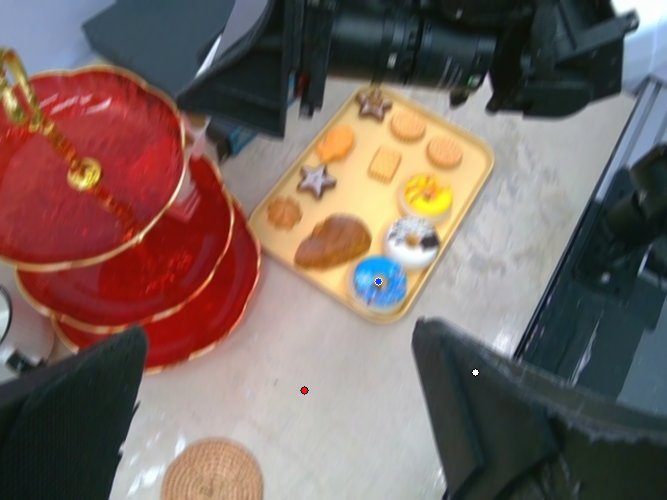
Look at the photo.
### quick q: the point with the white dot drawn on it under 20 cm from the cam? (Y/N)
Y

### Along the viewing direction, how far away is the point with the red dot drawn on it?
~48.7 cm

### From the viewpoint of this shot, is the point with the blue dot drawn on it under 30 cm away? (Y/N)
N

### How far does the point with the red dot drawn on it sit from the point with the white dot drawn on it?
~41.1 cm

